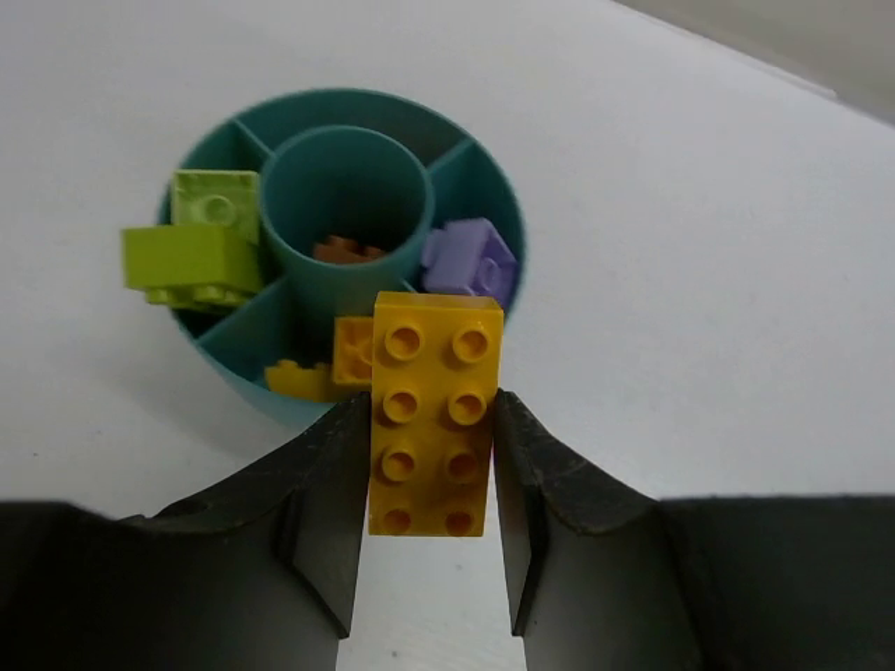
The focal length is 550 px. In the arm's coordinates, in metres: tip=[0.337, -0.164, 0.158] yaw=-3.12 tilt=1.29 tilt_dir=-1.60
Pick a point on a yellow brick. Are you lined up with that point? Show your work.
Yellow brick: at (437, 343)
Going straight down, the gripper lands at: (430, 402)
Error right in the image ≈ -0.001 m
Error up in the image ≈ 0.010 m
Image right, in the arm's axes = (cos(yaw), sin(yaw)) = (cos(-3.12), sin(-3.12)) = (-1.000, -0.022)
Image up, in the arm's axes = (-sin(yaw), cos(yaw)) = (0.022, -1.000)
Move = error right × image right + error up × image up = -0.001 × (-1.000, -0.022) + 0.010 × (0.022, -1.000) = (0.001, -0.010) m
New position = tip + move = (0.337, -0.164) + (0.001, -0.010) = (0.338, -0.174) m
Length of the move = √(0.001² + (-0.010)²) = 0.010 m
Lined up (within 0.02 m)? 0.010 < 0.02, so yes
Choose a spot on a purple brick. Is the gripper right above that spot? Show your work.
Purple brick: at (467, 259)
Going straight down, the gripper lands at: (430, 402)
Error right in the image ≈ 0.017 m
Error up in the image ≈ 0.067 m
Image right, in the arm's axes = (cos(yaw), sin(yaw)) = (cos(-3.12), sin(-3.12)) = (-1.000, -0.022)
Image up, in the arm's axes = (-sin(yaw), cos(yaw)) = (0.022, -1.000)
Move = error right × image right + error up × image up = 0.017 × (-1.000, -0.022) + 0.067 × (0.022, -1.000) = (-0.016, -0.067) m
New position = tip + move = (0.337, -0.164) + (-0.016, -0.067) = (0.321, -0.231) m
Length of the move = √((-0.016)² + (-0.067)²) = 0.069 m
Lined up (within 0.02 m)? 0.069 ≥ 0.02, so no
